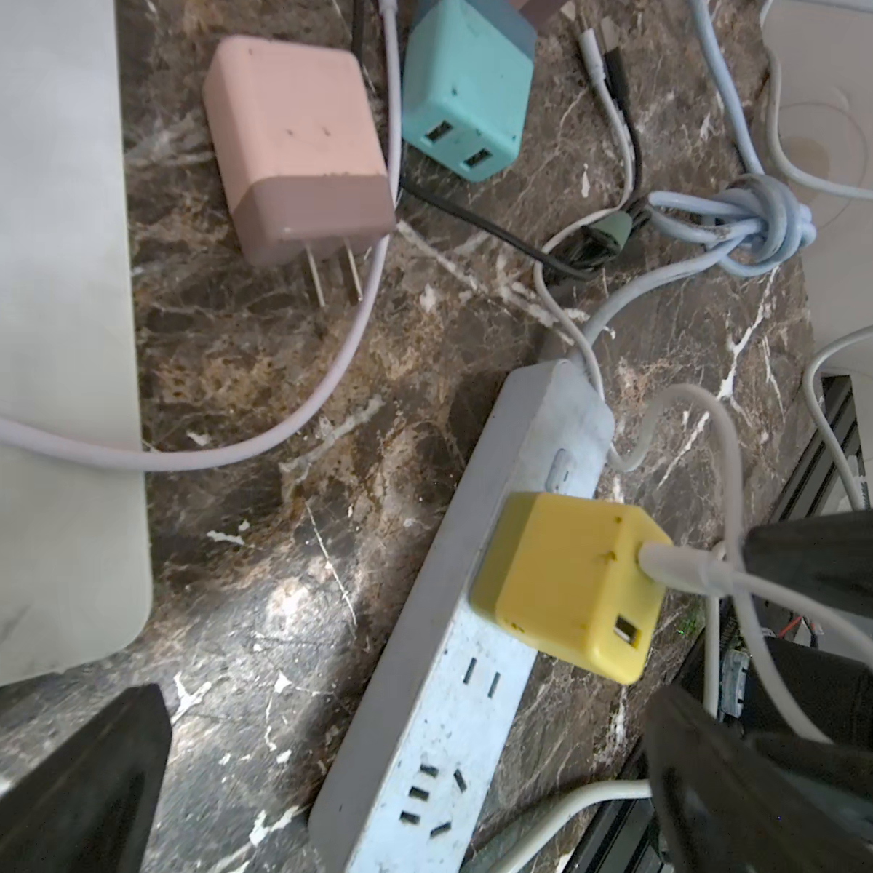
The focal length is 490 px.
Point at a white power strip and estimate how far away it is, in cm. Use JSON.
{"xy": [394, 813], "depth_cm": 14.0}
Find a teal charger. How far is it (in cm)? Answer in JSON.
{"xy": [472, 44], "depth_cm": 15.6}
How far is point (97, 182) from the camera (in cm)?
11.1
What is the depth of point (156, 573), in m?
0.130
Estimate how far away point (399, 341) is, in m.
0.173
